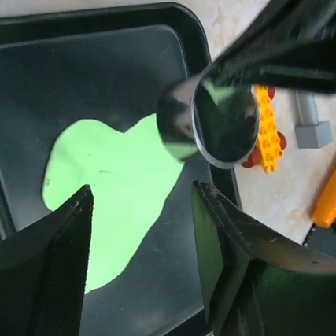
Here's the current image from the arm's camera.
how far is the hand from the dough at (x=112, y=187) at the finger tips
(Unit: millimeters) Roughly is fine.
178 mm
